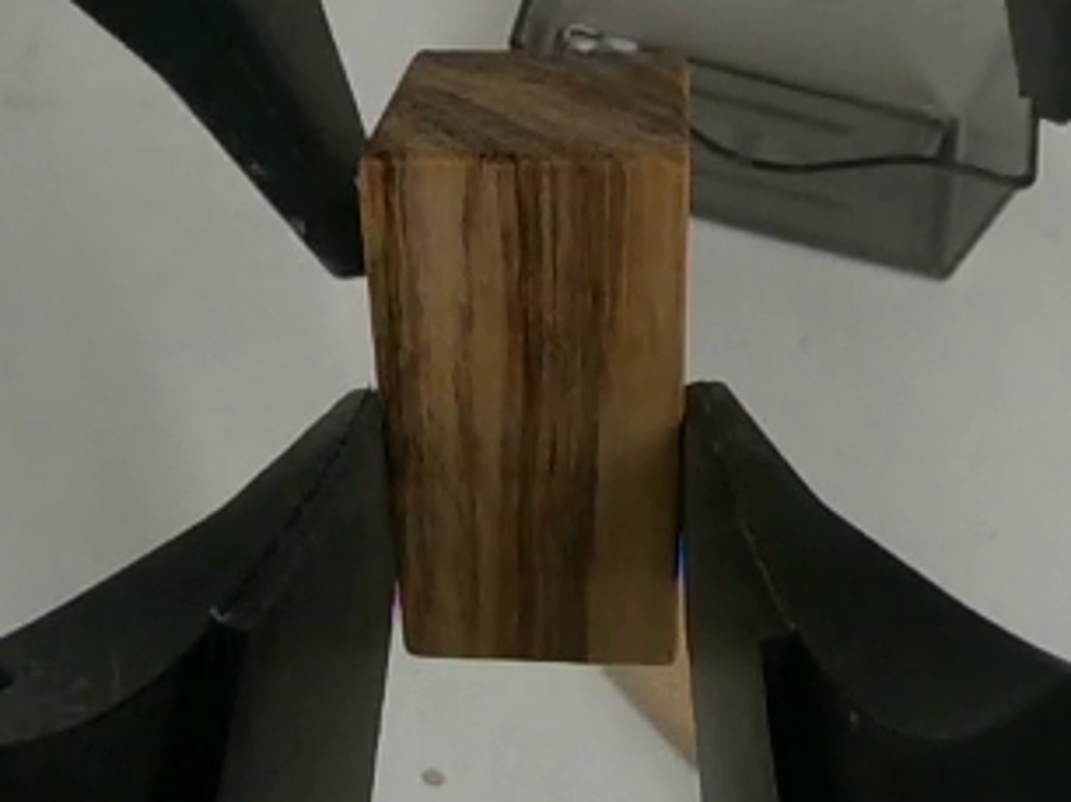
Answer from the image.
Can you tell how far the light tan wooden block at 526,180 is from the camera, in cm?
approximately 12.3 centimetres
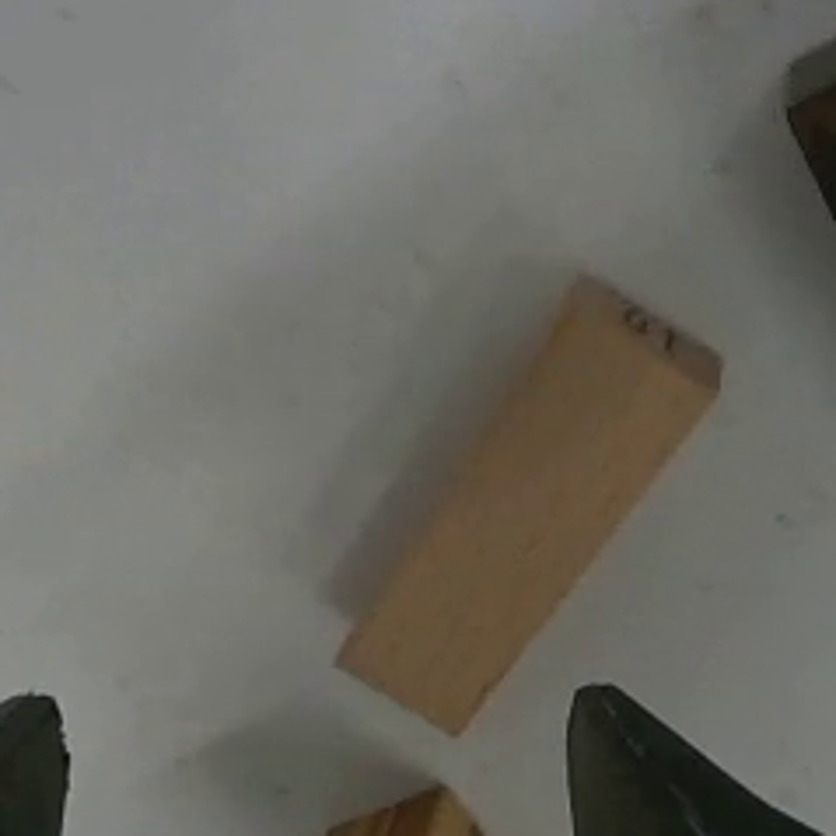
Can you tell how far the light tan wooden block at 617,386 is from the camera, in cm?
approximately 19.3 centimetres
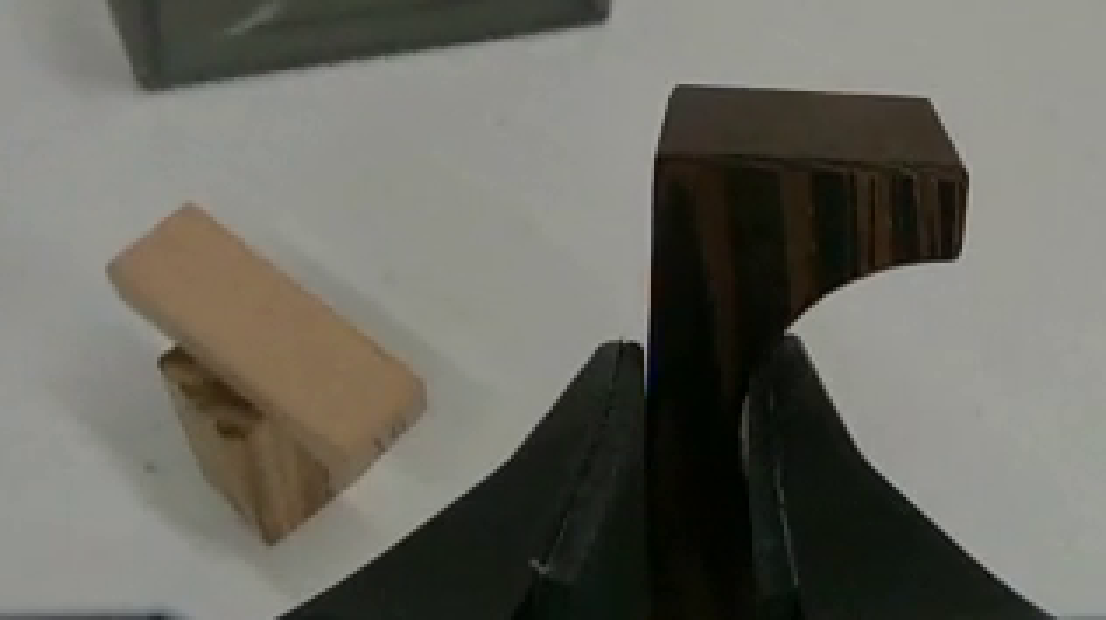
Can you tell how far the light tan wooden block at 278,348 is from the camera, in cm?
approximately 30.1 centimetres
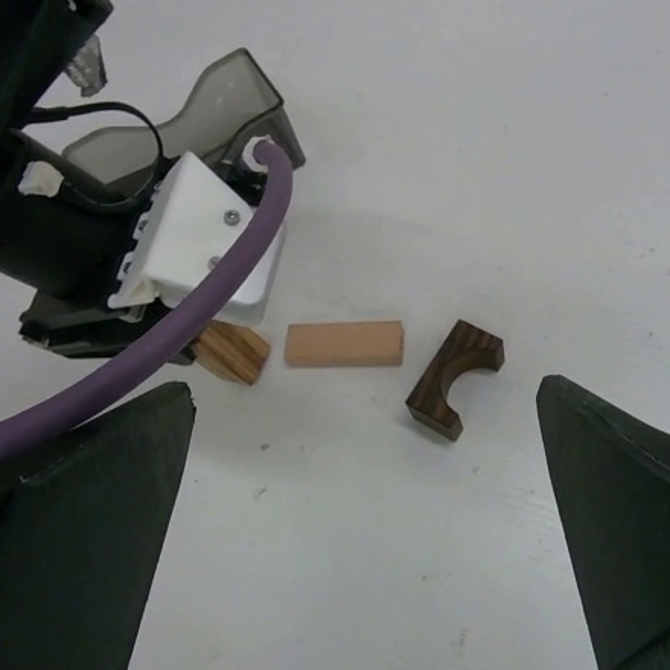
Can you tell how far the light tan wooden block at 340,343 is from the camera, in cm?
approximately 37.7 centimetres
